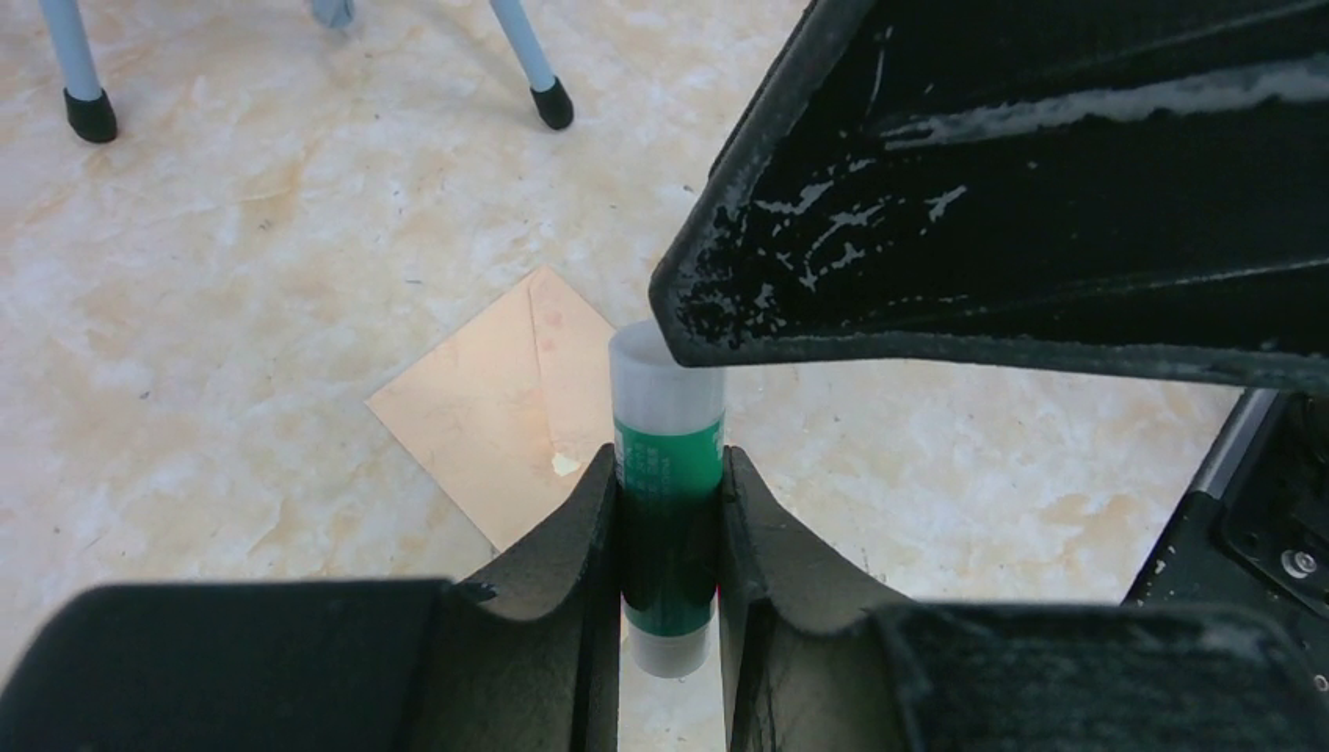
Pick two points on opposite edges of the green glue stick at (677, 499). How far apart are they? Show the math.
Physical span ≈ 1.7 cm
Opposite edges: (621, 499), (717, 499)
Span in the image = 717 - 621 = 96 px
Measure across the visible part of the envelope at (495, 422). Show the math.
Physical span ≈ 11.0 cm
Opposite edges: (435, 478), (605, 323)
Span in the image = sqrt((605 - 435)^2 + (478 - 323)^2) = 230 px
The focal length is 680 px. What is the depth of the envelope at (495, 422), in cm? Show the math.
Distance from the camera = focal length * physical span / span in the image = 680 * 11.0 / 230 = 32.5 cm
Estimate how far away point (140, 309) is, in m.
0.323
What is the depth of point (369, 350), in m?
0.328
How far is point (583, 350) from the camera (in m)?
0.337
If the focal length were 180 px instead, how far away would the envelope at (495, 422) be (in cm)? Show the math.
Distance from the camera = focal length * physical span / span in the image = 180 * 11.0 / 230 = 8.6 cm
